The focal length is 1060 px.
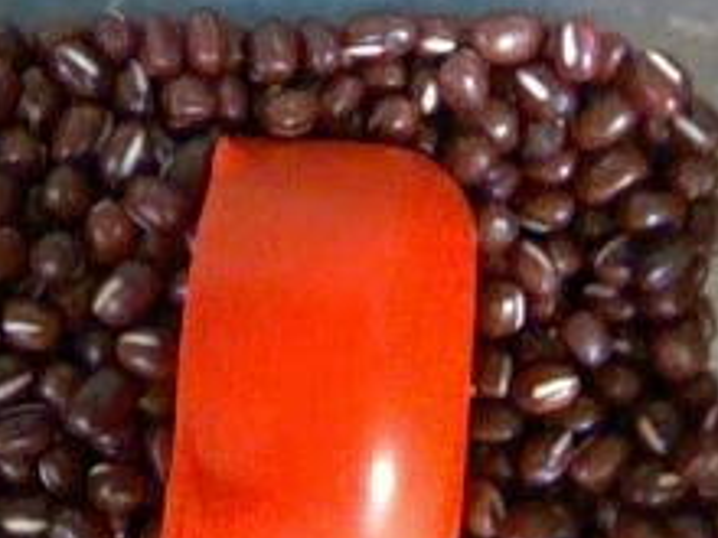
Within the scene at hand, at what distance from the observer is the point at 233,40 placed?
119 millimetres

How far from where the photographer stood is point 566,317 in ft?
0.407

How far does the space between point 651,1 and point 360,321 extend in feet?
0.273

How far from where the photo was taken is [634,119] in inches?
4.93

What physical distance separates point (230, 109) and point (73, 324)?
0.029 meters

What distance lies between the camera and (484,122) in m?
0.123

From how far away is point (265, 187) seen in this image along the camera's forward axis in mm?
111

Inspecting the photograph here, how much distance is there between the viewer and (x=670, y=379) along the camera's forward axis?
12.6 cm

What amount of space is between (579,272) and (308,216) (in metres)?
0.034

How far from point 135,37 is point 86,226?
22 mm

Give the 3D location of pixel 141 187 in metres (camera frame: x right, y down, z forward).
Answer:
(-0.024, -0.009, 0.114)

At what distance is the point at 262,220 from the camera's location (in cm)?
10.9

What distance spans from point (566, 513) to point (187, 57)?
0.066 meters

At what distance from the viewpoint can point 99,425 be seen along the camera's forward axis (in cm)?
11.1

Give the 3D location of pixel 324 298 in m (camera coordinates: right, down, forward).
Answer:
(-0.004, 0.003, 0.106)

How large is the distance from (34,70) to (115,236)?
22 mm

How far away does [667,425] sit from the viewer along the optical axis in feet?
0.409

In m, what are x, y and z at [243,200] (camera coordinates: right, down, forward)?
(-0.012, -0.007, 0.110)
